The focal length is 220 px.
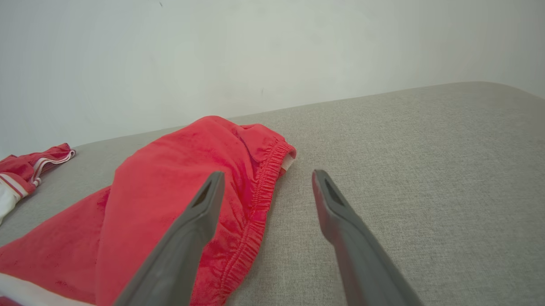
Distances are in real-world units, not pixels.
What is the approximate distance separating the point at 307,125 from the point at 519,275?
0.889ft

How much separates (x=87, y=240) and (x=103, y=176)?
143 mm

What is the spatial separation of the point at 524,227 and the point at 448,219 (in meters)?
0.050

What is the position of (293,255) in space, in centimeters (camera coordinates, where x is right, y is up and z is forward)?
(1.7, -8.2, 16.7)

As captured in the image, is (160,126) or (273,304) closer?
(273,304)

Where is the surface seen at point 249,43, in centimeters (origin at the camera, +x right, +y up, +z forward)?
(-5.5, 26.9, 56.0)

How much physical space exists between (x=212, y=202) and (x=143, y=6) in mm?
654

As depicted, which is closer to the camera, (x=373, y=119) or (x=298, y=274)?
(x=298, y=274)

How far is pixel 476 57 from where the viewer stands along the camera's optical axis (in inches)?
20.06

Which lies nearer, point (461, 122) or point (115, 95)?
point (461, 122)

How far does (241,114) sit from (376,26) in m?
0.397

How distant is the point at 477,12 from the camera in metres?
0.469

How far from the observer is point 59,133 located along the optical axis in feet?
2.476

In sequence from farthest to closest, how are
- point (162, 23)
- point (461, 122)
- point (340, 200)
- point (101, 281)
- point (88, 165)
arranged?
point (162, 23)
point (88, 165)
point (461, 122)
point (101, 281)
point (340, 200)

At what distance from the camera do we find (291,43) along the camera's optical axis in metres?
0.550

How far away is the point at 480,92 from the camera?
1.136 feet

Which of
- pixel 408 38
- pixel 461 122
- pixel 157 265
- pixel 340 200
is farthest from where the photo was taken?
pixel 408 38

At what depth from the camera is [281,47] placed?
557 mm

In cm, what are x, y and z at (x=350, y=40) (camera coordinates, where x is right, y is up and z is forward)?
(18.6, 26.7, 53.1)

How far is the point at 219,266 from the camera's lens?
15.3cm

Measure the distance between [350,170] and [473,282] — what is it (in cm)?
13.1

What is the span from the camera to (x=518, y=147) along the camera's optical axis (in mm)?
211

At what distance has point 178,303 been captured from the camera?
0.059 metres
